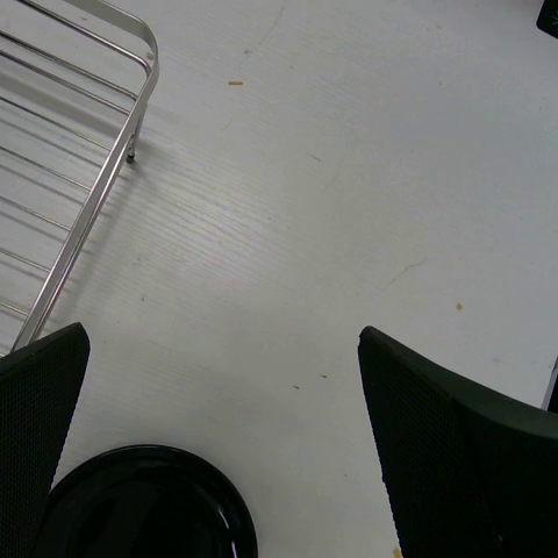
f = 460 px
Q1. Would pulling the black plate @ (140, 500) to the left bring it closer to the centre of the photo?
(a) no (b) yes
A1. (a)

Q2. If an object sitting exactly at the photo's centre swapped places with the rack @ (5, 127), which way would the rack @ (5, 127) move, left or right?
(a) right (b) left
A2. (a)

